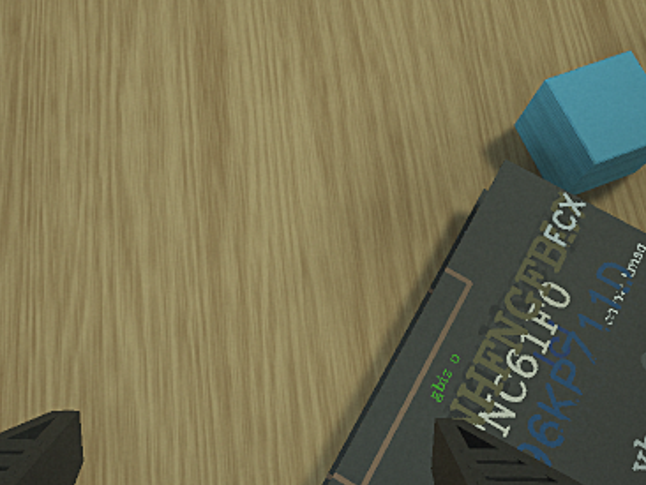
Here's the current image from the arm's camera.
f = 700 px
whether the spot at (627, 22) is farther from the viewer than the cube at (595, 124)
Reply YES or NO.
YES
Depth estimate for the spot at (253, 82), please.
Approx. 203 mm
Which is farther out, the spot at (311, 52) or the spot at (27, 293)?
The spot at (311, 52)
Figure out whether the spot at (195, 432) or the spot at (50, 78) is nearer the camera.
The spot at (195, 432)
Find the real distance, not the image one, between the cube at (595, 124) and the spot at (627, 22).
Approx. 63 mm
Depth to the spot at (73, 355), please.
Approx. 175 mm
